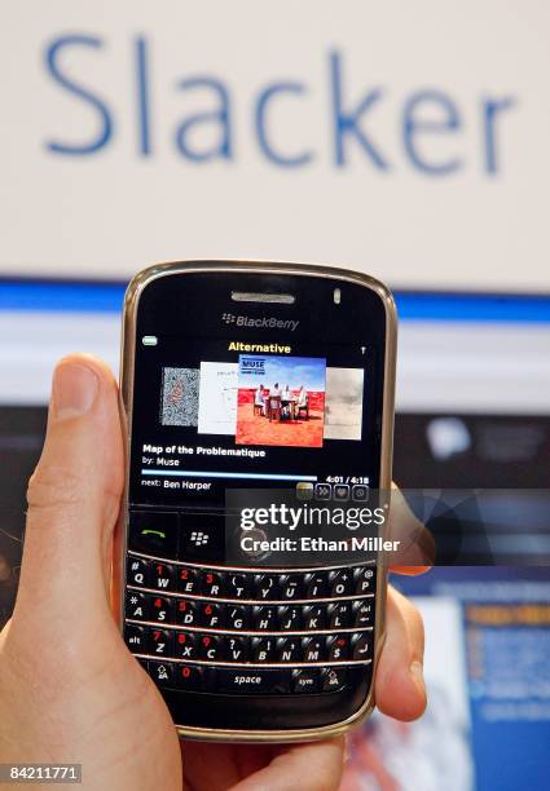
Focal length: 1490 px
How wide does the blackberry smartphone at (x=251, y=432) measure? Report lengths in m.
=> 0.062 meters.
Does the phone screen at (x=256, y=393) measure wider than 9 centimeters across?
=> No.
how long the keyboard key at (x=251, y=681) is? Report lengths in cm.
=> 1.8 centimeters.
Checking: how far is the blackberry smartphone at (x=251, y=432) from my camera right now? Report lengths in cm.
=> 35.9 centimeters.
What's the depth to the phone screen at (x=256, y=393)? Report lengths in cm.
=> 35.9 centimeters.
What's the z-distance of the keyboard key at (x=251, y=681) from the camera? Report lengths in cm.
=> 35.2 centimeters.
